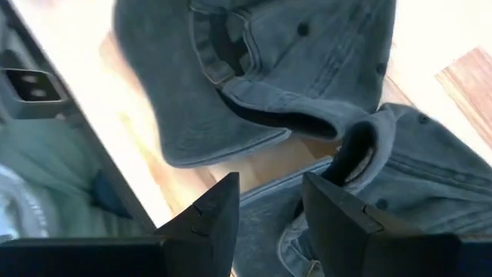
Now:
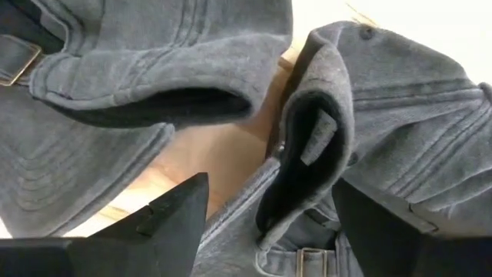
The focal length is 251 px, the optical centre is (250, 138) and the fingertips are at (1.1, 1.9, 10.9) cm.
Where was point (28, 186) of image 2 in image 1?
[188, 137]
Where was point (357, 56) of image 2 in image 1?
[411, 132]
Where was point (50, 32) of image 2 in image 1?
[241, 66]
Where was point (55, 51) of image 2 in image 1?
[239, 76]
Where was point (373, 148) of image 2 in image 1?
[403, 204]
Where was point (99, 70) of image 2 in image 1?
[262, 92]
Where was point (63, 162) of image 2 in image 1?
[215, 130]
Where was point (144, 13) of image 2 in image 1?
[294, 74]
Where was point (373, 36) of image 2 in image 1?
[427, 123]
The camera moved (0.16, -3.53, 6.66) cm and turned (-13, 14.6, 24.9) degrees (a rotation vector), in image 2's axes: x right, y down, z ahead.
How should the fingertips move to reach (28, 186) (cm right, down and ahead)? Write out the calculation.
Same point in image 1: (188, 137)
Lens distortion: small
Corrected for the turn = (188, 137) rotated by (13, -14.6, -24.9) degrees = (107, 122)
Parallax in x = 107 - 28 = 79 px
Pixels from centre = 107 - 250 = -143 px
Depth = (focal length * move right - pixels from centre * move ahead) / parallax = (251 * 0.16 - (-143) * 6.66) / 79 = (40.16 - (-952.38)) / 79 = 992.54 / 79 = 12.6 cm
Right of the camera: about -11.3 cm
Down from the camera: about 2.5 cm
Offset = (right, down, depth) - fingertips = (-11.3, 2.5, 12.6) - (1.1, 1.9, 10.9) = (-12.4, 0.6, 1.7) cm
Would closing now pinch that exact spot? no
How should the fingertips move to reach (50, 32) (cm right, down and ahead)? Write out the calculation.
Same point in image 1: (241, 66)
Lens distortion: small
Corrected for the turn = (241, 66) rotated by (13, -14.6, -24.9) degrees = (124, 21)
Parallax in x = 124 - 50 = 74 px
Pixels from centre = 124 - 250 = -126 px
Depth = (focal length * move right - pixels from centre * move ahead) / parallax = (251 * 0.16 - (-126) * 6.66) / 74 = (40.16 - (-839.16)) / 74 = 879.32 / 74 = 11.9 cm
Right of the camera: about -9.7 cm
Down from the camera: about -5.1 cm
Offset = (right, down, depth) - fingertips = (-9.7, -5.1, 11.9) - (1.1, 1.9, 10.9) = (-10.8, -7.0, 1.0) cm
Would closing now pinch that exact spot? no
